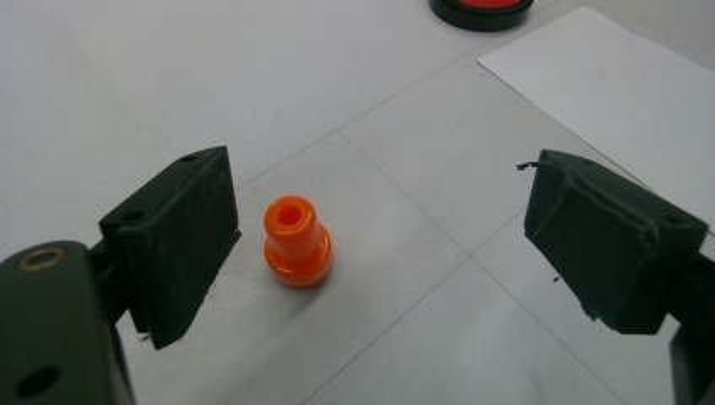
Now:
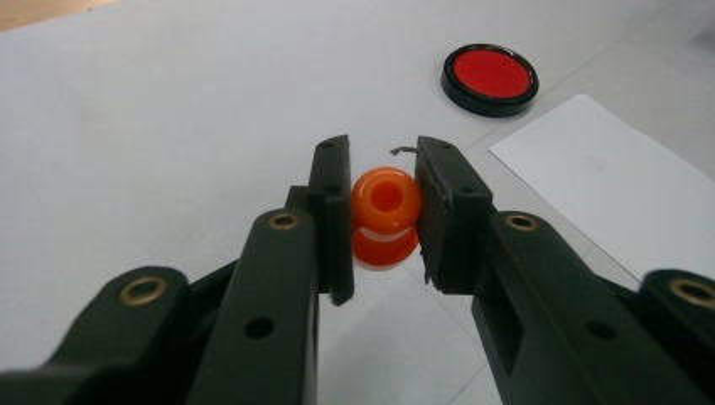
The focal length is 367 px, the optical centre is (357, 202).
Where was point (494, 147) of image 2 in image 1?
[484, 59]
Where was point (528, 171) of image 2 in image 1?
[521, 80]
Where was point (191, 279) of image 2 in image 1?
hidden
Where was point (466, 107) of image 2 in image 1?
[455, 23]
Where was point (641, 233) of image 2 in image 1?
[646, 137]
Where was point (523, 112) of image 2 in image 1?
[518, 25]
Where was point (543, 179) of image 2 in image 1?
[537, 88]
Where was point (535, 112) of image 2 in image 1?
[531, 25]
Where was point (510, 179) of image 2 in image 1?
[500, 89]
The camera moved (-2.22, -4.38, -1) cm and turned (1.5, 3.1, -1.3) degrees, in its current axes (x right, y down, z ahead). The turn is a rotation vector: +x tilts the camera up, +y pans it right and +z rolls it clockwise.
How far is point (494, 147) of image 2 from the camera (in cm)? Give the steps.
Match in image 1: (484, 59)
Lens distortion: small
With the camera's turn undone = (484, 59) rotated by (-1.5, -3.1, 1.3) degrees = (464, 75)
Shift in y = 75 - 147 = -72 px
Pixels from centre = 75 - 202 = -127 px
Depth = (focal length * move down - pixels from centre * move ahead) / shift = (367 * (-4.38) - (-127) * (-1)) / (-72) = (-1607.46 - 127) / (-72) = -1734.46 / (-72) = 24.1 cm
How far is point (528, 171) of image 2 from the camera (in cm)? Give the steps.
Match in image 1: (521, 80)
Lens distortion: small
With the camera's turn undone = (521, 80) rotated by (-1.5, -3.1, 1.3) degrees = (499, 97)
Shift in y = 97 - 171 = -74 px
Pixels from centre = 97 - 202 = -105 px
Depth = (focal length * move down - pixels from centre * move ahead) / shift = (367 * (-4.38) - (-105) * (-1)) / (-74) = (-1607.46 - 105) / (-74) = -1712.46 / (-74) = 23.1 cm
